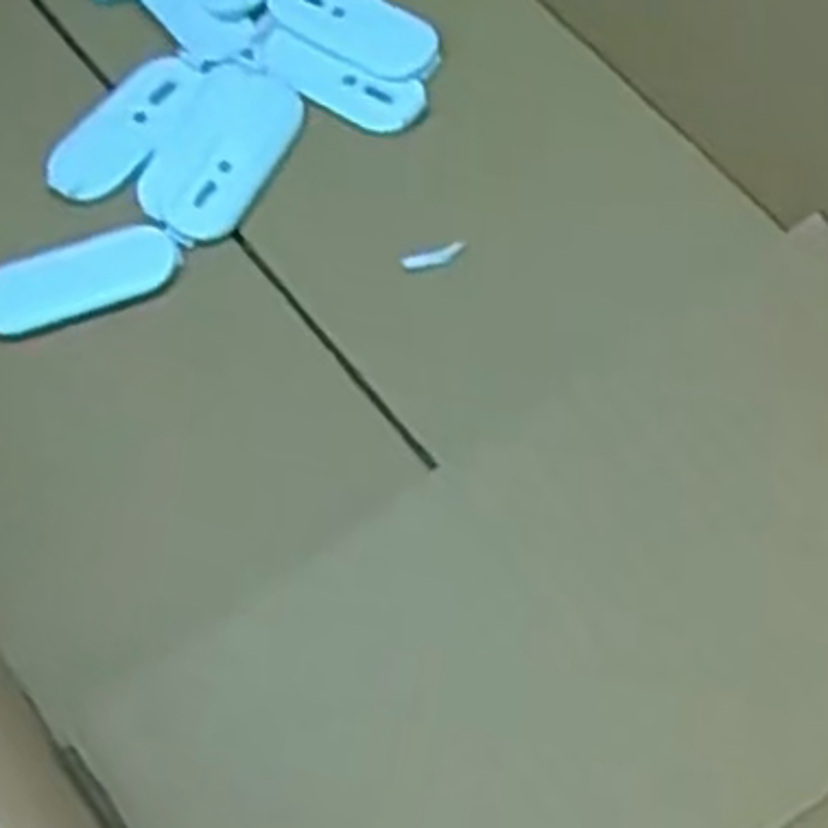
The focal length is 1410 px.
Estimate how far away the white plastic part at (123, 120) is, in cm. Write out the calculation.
Endpoints: (59, 195), (191, 63)
True span ≈ 4.7 cm
Span in pixels = sqrt((191 - 59)^2 + (195 - 63)^2) = 187 px
Distance = focal length * true span / span in pixels = 1410 * 4.7 / 187 = 35.4 cm
